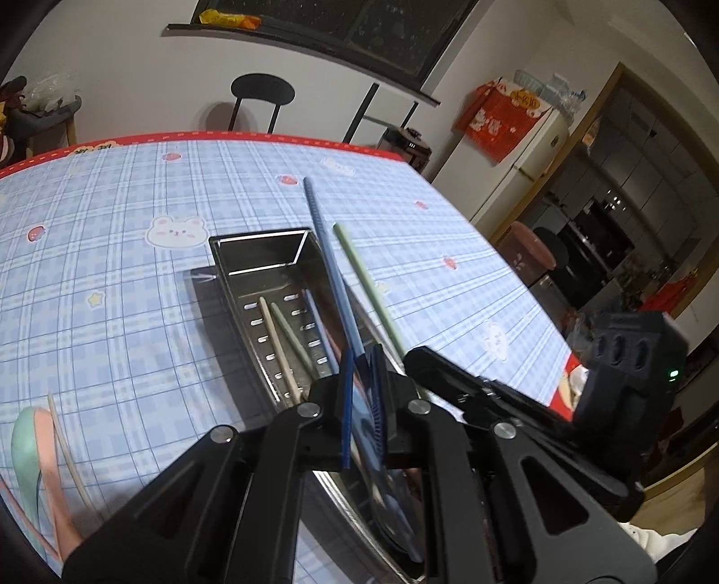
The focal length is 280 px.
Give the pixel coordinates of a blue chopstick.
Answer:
(338, 277)

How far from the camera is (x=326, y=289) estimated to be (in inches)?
9.51

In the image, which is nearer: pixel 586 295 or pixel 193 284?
pixel 193 284

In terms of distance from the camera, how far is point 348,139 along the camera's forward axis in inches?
54.69

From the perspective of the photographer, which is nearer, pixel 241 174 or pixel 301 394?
pixel 301 394

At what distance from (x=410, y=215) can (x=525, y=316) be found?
0.269 metres

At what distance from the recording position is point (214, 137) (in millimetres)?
370

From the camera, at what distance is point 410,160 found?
124.0 cm

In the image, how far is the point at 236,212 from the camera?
0.280m

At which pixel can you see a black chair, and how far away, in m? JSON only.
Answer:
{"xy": [263, 95], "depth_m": 0.782}

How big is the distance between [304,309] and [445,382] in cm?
14.5

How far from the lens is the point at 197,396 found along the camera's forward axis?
152mm

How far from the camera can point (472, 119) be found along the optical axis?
152.7 centimetres

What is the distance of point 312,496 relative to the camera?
0.142m

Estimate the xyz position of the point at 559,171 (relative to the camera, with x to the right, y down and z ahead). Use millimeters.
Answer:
(1590, -929, 1626)

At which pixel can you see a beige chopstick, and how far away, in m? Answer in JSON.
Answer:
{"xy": [279, 351], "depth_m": 0.198}

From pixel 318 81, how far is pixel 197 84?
1.829 ft

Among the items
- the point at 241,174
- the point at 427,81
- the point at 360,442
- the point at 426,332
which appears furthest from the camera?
the point at 427,81

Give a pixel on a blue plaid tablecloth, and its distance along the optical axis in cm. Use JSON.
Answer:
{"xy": [135, 279], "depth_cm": 17.6}

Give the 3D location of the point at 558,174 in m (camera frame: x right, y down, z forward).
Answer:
(1.620, -0.927, 1.683)

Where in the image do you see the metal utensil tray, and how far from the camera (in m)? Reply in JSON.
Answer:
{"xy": [265, 258], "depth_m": 0.241}

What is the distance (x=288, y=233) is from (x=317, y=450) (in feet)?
0.651
